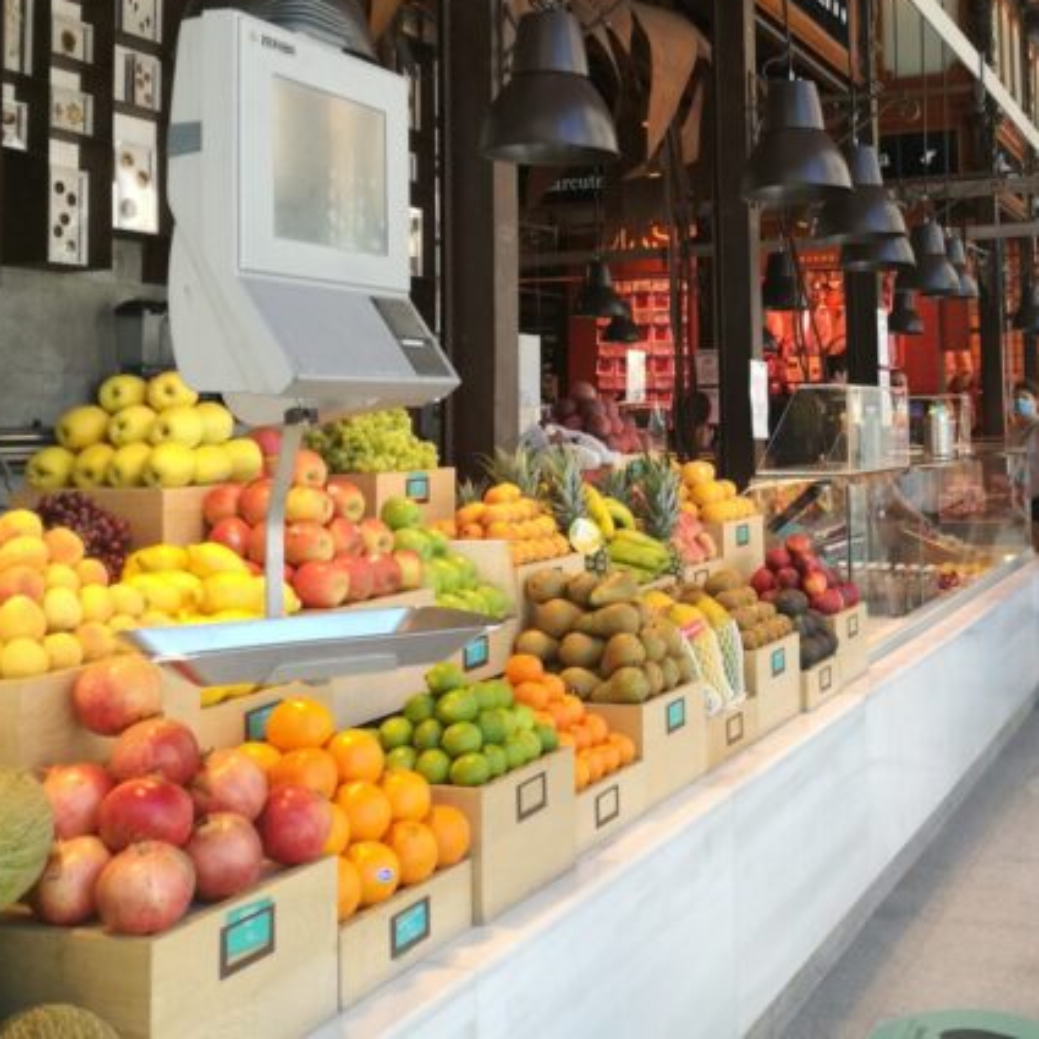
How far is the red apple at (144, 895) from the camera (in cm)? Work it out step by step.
Edge pixels: (94, 888), (196, 888)
True size ≈ 13.0 cm
Size in the image = 196 - 94 = 102 px
Focal length ≈ 1470 px
Distance = focal length × true size / size in the image = 1470 × 13.0 / 102 = 187.4 cm
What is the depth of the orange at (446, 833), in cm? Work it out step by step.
Edge pixels: (442, 804), (456, 864)
True size ≈ 10.6 cm
Size in the image = √((456 - 442)² + (864 - 804)²) = 62 px
Distance = focal length × true size / size in the image = 1470 × 10.6 / 62 = 251.3 cm
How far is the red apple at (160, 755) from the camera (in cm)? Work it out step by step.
Edge pixels: (108, 755), (202, 755)
True size ≈ 14.0 cm
Size in the image = 202 - 108 = 94 px
Distance = focal length × true size / size in the image = 1470 × 14.0 / 94 = 218.9 cm
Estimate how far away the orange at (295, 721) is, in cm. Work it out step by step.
Edge pixels: (264, 725), (335, 725)
True size ≈ 12.3 cm
Size in the image = 335 - 264 = 71 px
Distance = focal length × true size / size in the image = 1470 × 12.3 / 71 = 254.7 cm
